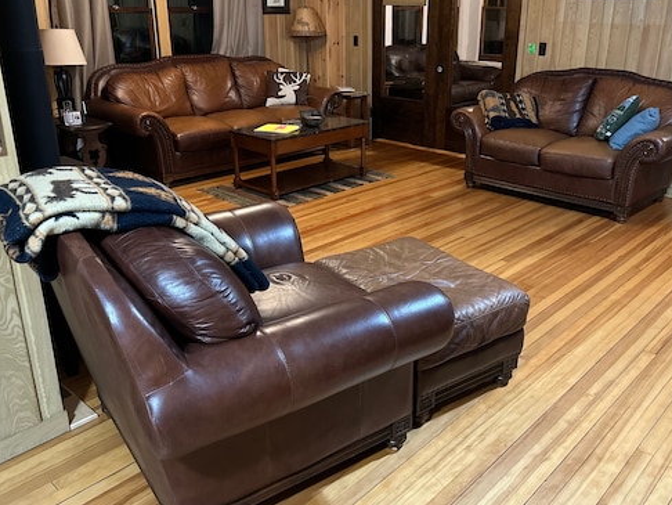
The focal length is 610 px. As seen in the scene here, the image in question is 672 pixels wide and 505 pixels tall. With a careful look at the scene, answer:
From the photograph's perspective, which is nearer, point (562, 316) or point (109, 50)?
point (562, 316)

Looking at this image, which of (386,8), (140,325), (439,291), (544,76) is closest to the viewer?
(140,325)

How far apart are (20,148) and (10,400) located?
86cm

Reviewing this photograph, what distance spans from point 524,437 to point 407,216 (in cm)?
252

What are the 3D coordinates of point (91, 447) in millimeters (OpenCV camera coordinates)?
(-856, 685, 2243)

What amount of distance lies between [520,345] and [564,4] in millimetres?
3980

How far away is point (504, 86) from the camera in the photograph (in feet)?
19.2

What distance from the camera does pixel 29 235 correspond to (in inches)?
60.1

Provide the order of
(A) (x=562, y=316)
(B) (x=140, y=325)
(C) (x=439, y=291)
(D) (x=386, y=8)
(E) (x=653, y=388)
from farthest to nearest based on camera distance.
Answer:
(D) (x=386, y=8)
(A) (x=562, y=316)
(E) (x=653, y=388)
(C) (x=439, y=291)
(B) (x=140, y=325)

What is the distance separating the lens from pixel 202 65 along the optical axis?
19.4 ft

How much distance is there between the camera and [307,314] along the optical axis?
1.74m

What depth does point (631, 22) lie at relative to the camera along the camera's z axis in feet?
16.0

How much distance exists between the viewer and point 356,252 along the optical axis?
2.67m

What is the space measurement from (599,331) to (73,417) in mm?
2345

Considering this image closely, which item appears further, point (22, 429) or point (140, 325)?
point (22, 429)

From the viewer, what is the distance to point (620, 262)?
374 cm

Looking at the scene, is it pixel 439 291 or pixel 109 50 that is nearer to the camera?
pixel 439 291

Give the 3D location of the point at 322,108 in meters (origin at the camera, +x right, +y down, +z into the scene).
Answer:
(-0.12, -1.41, 5.93)

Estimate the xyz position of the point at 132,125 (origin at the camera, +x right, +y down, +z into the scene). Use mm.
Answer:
(-1636, -1028, 4996)

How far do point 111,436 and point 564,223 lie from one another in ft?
11.1

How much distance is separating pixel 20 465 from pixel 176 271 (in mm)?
1148

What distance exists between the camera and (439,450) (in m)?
2.17

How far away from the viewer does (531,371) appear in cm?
263
